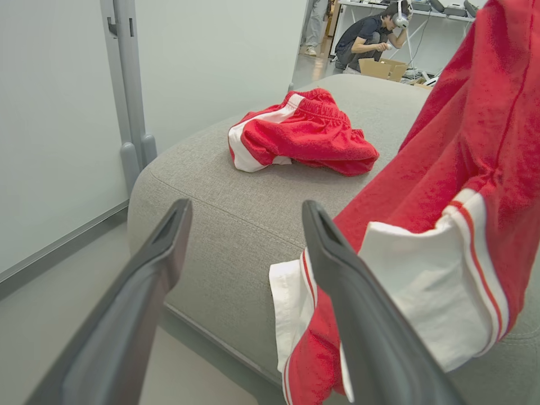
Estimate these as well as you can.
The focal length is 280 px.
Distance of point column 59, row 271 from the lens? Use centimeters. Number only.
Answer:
56.7
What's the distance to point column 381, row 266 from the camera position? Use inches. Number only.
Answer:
6.7
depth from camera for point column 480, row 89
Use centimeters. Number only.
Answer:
15.4
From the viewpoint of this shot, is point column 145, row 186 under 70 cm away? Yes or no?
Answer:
Yes.
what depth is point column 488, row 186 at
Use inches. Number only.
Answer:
5.8
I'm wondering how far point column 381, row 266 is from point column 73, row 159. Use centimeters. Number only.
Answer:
59.4
